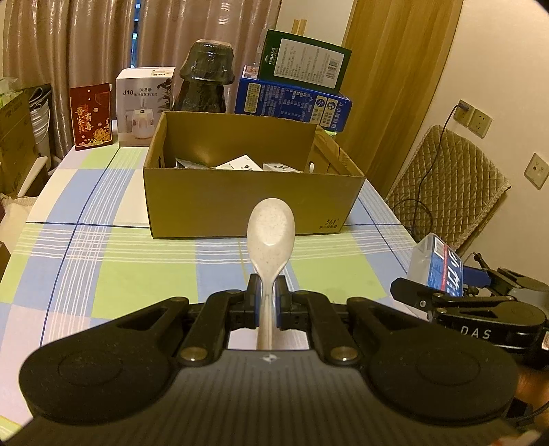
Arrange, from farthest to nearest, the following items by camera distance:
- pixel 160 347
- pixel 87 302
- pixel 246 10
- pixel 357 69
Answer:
pixel 246 10, pixel 357 69, pixel 87 302, pixel 160 347

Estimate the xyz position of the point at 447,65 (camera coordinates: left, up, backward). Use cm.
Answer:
(-73.4, 63.1, -72.1)

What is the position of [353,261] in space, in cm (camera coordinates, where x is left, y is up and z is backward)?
(-14.5, -7.4, -42.3)

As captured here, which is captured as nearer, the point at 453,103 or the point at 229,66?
the point at 229,66

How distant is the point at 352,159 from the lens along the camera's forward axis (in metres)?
0.96

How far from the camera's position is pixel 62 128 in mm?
1127

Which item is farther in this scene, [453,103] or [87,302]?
[453,103]

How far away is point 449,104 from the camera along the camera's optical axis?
769mm

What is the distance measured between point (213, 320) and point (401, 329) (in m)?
0.06

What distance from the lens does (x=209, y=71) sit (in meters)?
0.46

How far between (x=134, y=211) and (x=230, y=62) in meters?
0.37

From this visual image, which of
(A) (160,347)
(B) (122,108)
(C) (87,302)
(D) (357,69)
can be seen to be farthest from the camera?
(D) (357,69)

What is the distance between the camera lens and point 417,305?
0.16 m

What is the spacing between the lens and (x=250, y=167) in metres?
0.48

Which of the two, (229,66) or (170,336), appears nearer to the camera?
(170,336)

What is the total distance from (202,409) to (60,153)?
185.0 centimetres

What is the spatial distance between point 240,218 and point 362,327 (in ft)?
1.04

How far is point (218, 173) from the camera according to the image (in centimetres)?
31.7

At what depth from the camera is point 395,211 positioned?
3.325ft

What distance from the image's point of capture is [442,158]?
787mm

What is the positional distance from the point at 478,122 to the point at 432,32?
384mm

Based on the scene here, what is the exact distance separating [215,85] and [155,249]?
15.23 inches

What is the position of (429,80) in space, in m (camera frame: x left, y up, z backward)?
(-0.643, 0.559, -0.775)
